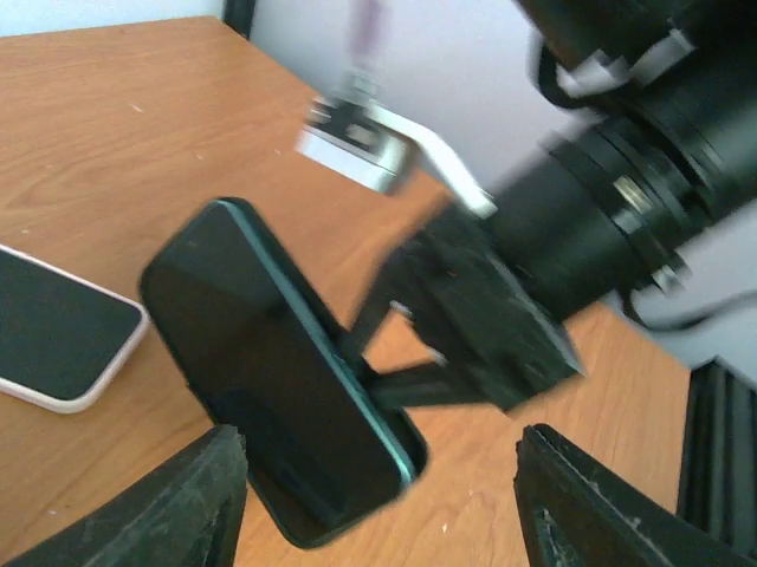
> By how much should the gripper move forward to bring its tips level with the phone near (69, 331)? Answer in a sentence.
The approach depth from the fingertips to the phone near (69, 331) is about 0.155 m.
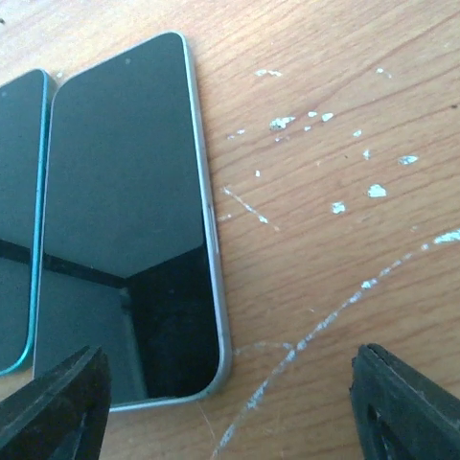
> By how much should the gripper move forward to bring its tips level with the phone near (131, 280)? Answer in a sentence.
The approach depth from the fingertips to the phone near (131, 280) is about 0.035 m.
